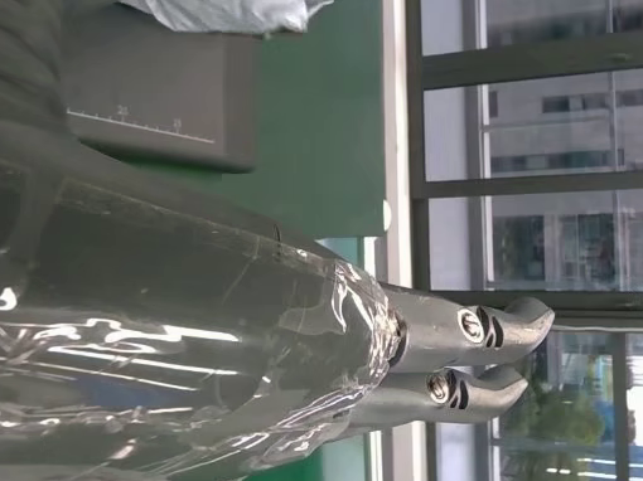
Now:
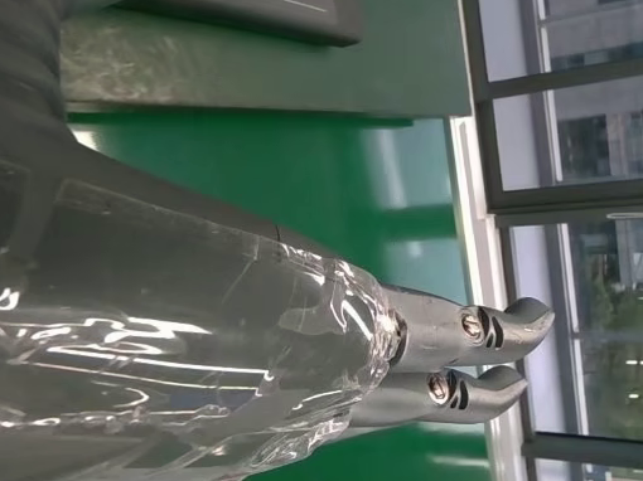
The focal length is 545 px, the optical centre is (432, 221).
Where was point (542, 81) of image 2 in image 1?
[480, 186]
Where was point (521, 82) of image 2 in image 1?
[459, 185]
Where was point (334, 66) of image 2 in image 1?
[230, 190]
